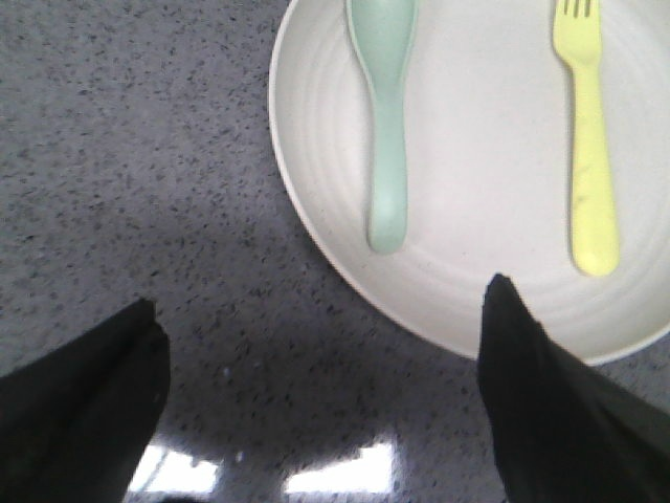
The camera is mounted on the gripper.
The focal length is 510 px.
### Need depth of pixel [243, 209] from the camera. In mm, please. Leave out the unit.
235

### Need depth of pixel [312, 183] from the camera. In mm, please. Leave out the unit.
231

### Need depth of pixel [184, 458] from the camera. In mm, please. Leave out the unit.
203

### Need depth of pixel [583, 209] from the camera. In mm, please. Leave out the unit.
245

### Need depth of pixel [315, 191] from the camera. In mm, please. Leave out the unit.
230

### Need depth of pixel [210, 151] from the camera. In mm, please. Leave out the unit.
240

